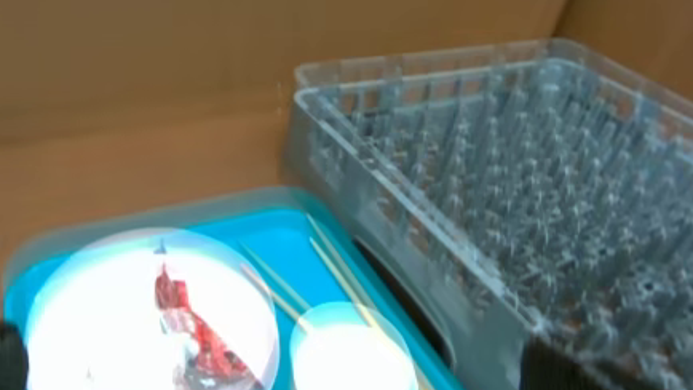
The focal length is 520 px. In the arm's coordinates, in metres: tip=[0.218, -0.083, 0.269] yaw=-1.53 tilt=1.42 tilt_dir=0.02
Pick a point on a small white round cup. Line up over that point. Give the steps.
Small white round cup: pixel (355, 374)
Spot straight below the gripper: below the image
Error right in the image ~ 0.077 m
Error up in the image ~ 0.132 m
Image right, in the arm's axes = (cos(yaw), sin(yaw)) = (cos(-1.53), sin(-1.53)) = (0.041, -0.999)
Image up, in the arm's axes = (-sin(yaw), cos(yaw)) = (0.999, 0.041)
Move = error right * image right + error up * image up = 0.077 * (0.041, -0.999) + 0.132 * (0.999, 0.041) = (0.135, -0.072) m
New position = tip + move = (0.218, -0.083) + (0.135, -0.072) = (0.353, -0.155) m
Length of the move = sqrt(0.135**2 + (-0.072)**2) = 0.153 m
Already lined up (within 0.02 m)? 0.153 >= 0.02, so no
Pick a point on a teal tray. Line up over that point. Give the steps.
Teal tray: pixel (259, 218)
Spot straight below the gripper: below the image
Error right in the image ~ 0.018 m
Error up in the image ~ 0.354 m
Image right, in the arm's axes = (cos(yaw), sin(yaw)) = (cos(-1.53), sin(-1.53)) = (0.041, -0.999)
Image up, in the arm's axes = (-sin(yaw), cos(yaw)) = (0.999, 0.041)
Move = error right * image right + error up * image up = 0.018 * (0.041, -0.999) + 0.354 * (0.999, 0.041) = (0.354, -0.003) m
New position = tip + move = (0.218, -0.083) + (0.354, -0.003) = (0.572, -0.086) m
Length of the move = sqrt(0.354**2 + (-0.003)**2) = 0.354 m
Already lined up (within 0.02 m)? 0.354 >= 0.02, so no
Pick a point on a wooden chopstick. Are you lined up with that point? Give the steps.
Wooden chopstick: pixel (355, 290)
Spot straight below the gripper: below the image
Error right in the image ~ 0.111 m
Error up in the image ~ 0.273 m
Image right, in the arm's axes = (cos(yaw), sin(yaw)) = (cos(-1.53), sin(-1.53)) = (0.041, -0.999)
Image up, in the arm's axes = (-sin(yaw), cos(yaw)) = (0.999, 0.041)
Move = error right * image right + error up * image up = 0.111 * (0.041, -0.999) + 0.273 * (0.999, 0.041) = (0.277, -0.100) m
New position = tip + move = (0.218, -0.083) + (0.277, -0.100) = (0.495, -0.183) m
Length of the move = sqrt(0.277**2 + (-0.100)**2) = 0.294 m
Lined up (within 0.02 m)? 0.294 >= 0.02, so no
